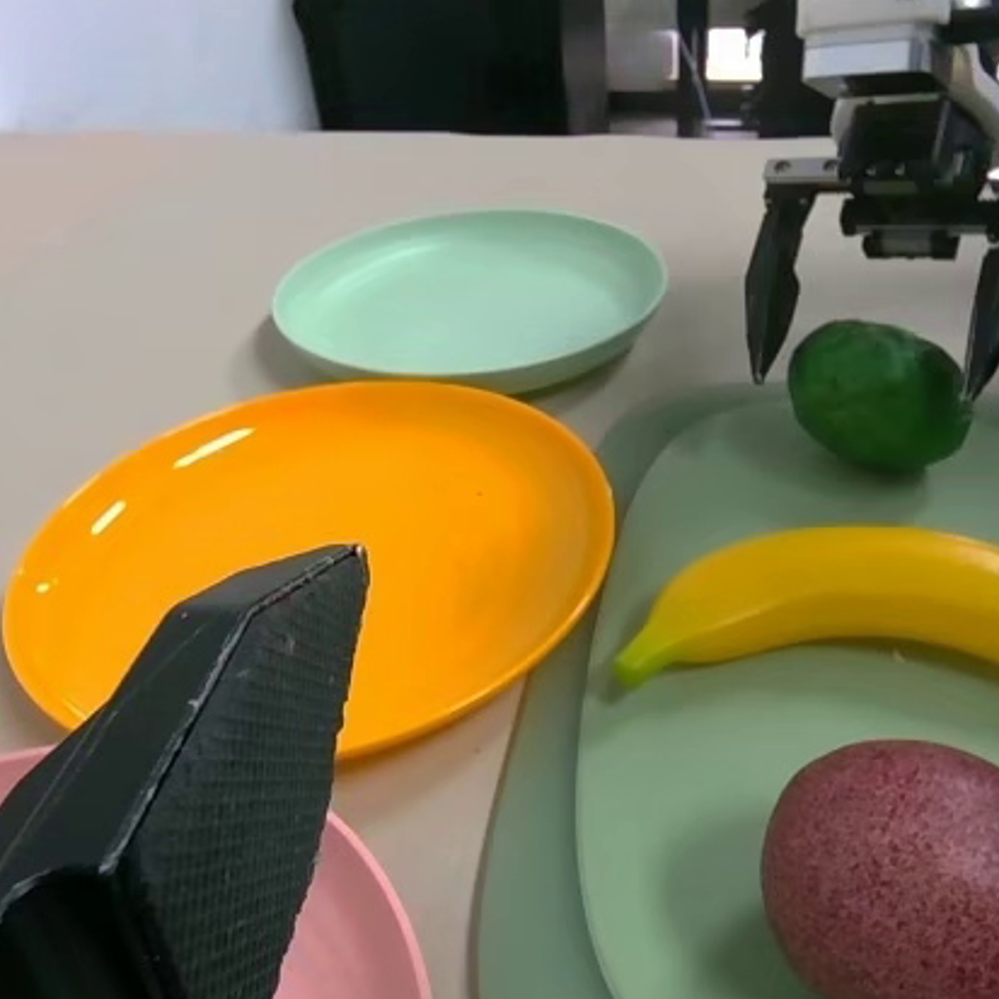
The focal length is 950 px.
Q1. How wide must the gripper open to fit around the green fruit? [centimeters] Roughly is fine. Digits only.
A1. 7

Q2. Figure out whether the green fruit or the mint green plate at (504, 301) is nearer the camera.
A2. green fruit

